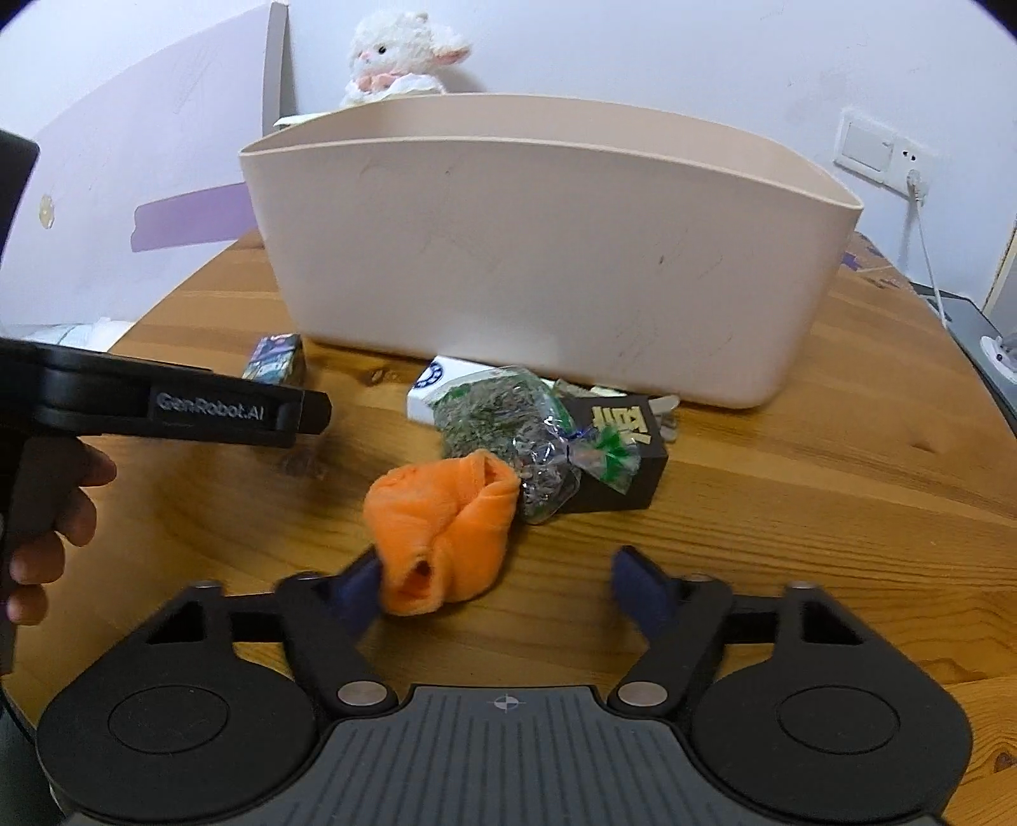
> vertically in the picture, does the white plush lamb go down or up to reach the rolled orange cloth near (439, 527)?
down
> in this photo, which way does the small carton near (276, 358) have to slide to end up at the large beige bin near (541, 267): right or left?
right
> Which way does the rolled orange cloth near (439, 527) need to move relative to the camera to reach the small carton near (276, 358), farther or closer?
farther
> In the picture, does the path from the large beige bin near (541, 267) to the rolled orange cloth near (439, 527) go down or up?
down
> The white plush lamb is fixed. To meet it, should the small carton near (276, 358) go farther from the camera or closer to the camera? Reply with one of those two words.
farther
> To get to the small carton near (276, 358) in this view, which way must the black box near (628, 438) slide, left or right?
left
